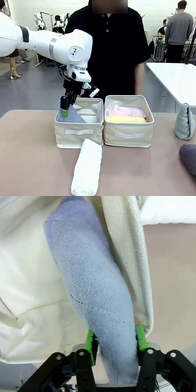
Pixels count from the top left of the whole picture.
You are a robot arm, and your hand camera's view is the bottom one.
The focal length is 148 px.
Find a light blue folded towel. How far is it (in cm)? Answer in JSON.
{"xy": [92, 298], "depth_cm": 12.5}
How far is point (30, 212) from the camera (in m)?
0.183
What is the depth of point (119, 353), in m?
0.116
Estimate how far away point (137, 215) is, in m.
0.110
